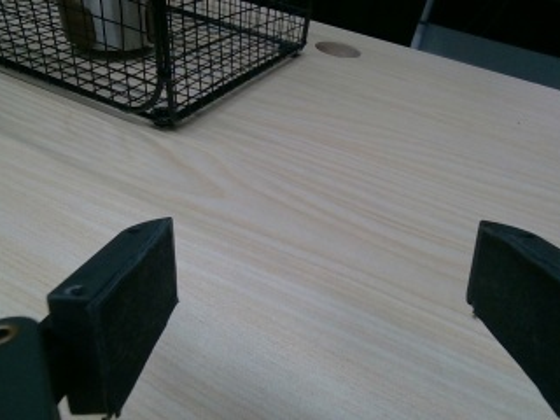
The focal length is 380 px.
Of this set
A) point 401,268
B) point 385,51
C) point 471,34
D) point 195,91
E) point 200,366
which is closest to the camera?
point 200,366

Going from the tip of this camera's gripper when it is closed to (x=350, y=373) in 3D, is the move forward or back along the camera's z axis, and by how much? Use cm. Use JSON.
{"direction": "forward", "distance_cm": 1.8}

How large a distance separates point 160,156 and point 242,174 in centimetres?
4.7

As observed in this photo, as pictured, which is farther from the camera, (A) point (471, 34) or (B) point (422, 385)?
(A) point (471, 34)

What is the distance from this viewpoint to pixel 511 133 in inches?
11.64

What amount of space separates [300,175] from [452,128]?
0.15 metres

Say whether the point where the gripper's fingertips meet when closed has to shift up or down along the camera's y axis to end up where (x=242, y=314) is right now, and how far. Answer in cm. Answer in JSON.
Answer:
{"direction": "down", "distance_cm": 3.1}

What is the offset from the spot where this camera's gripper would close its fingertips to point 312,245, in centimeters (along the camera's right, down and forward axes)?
(0.5, 0.8, 6.3)

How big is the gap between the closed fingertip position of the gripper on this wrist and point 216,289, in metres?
0.06

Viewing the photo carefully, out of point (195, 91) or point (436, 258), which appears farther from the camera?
point (195, 91)

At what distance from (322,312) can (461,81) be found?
0.32m

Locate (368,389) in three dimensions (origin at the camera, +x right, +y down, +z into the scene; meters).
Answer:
(0.030, 0.060, 0.127)

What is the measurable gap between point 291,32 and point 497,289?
387 millimetres

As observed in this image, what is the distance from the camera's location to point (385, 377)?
131 mm

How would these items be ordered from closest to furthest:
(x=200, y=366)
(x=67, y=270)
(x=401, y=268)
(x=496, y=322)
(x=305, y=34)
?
(x=496, y=322)
(x=200, y=366)
(x=67, y=270)
(x=401, y=268)
(x=305, y=34)

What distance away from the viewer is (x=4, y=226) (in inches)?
6.30

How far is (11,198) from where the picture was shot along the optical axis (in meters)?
0.17

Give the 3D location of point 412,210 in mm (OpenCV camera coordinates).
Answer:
(71, 1, 204)

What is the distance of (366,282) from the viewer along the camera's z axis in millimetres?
162

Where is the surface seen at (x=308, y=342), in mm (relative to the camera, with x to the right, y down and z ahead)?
(10, 48, 137)

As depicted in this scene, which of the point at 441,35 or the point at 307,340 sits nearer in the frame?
the point at 307,340

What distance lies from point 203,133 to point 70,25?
155 millimetres

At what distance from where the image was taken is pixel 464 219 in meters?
0.20

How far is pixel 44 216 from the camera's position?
0.549 ft

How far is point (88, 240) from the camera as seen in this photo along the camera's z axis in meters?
0.16

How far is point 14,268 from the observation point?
0.14m

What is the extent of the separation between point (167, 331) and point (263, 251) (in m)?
0.05
